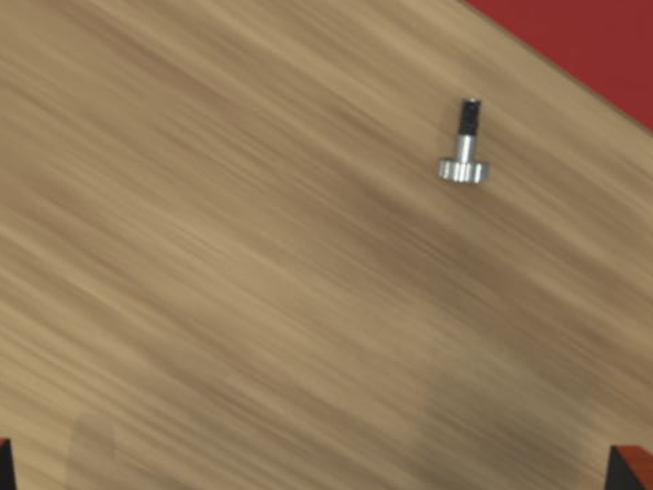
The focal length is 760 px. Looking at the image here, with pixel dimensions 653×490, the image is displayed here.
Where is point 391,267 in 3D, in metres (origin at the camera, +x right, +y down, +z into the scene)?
(0.026, 0.009, 0.308)

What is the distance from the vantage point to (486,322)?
31.5cm

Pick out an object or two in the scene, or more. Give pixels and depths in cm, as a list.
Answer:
- bolt (465, 148): 28.3 cm

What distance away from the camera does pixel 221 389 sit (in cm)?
31.8

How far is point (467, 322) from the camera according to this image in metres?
0.315

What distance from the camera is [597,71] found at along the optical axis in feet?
3.760

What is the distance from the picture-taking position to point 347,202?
30.0 centimetres

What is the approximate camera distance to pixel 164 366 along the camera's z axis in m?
0.315

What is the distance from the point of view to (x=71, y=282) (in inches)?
11.99

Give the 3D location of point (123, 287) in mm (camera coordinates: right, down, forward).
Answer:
(-82, 17, 306)

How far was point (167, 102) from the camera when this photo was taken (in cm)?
28.9
